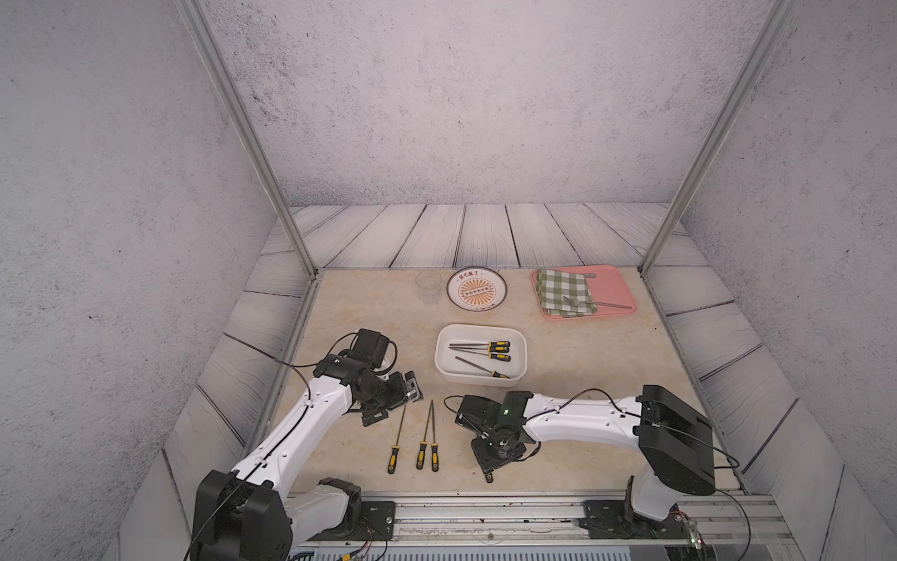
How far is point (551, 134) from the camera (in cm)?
92.0
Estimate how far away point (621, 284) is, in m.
1.186
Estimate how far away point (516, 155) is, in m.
0.966
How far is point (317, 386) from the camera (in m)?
0.543
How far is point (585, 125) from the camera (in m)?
0.904
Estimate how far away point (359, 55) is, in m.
0.789
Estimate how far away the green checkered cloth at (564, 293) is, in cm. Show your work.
True size ≈ 17.6 cm
Opposite edges: (537, 293), (592, 293)
Apparent size = 592 - 537 = 55 px
Focal length ≈ 350 px
Distance from the camera = focal length * true size / apparent size = 350 * 17.6 / 55 = 112.0 cm
